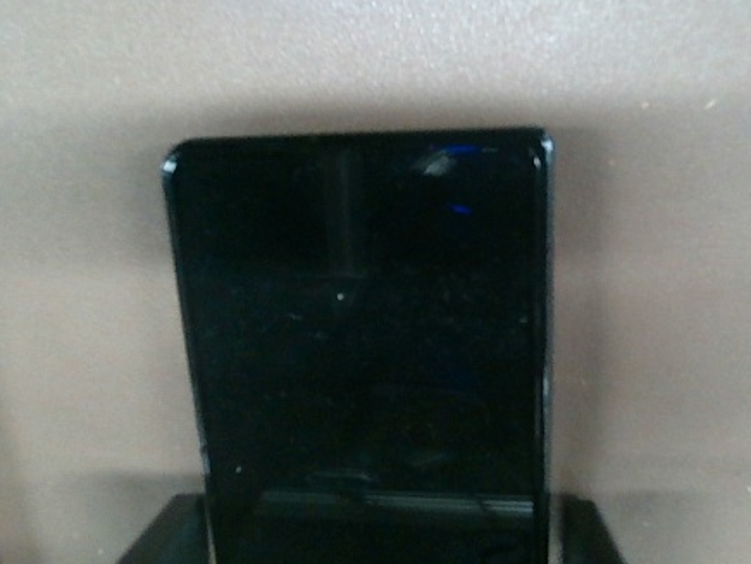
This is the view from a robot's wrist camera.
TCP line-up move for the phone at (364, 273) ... 2 mm to the left; 65 mm up.
